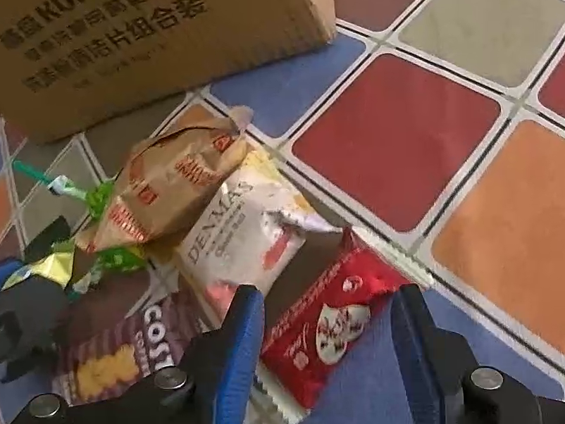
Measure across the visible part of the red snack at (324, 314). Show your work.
Actual size ~ 2.2 cm
Edge pixels: (301, 297), (356, 339)
Size in pixels = sqrt((356 - 301)**2 + (339 - 297)**2) = 69 px
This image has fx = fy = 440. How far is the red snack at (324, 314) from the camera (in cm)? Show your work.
Distance = focal length * actual size / size in pixels = 440 * 2.2 / 69 = 14.0 cm
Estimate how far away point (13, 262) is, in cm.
12.5
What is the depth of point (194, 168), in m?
0.145
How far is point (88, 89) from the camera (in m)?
0.222
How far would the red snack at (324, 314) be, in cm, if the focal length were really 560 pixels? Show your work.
Distance = focal length * actual size / size in pixels = 560 * 2.2 / 69 = 17.9 cm
